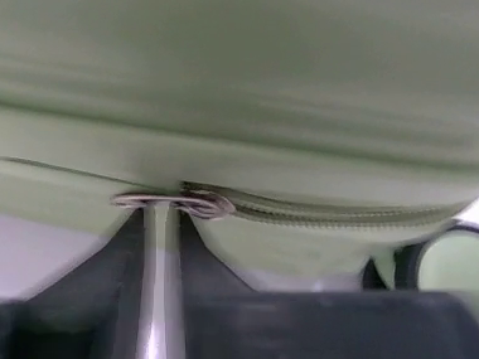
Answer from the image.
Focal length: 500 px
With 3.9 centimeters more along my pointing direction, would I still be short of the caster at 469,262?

No.

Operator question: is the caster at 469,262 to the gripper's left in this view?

No.

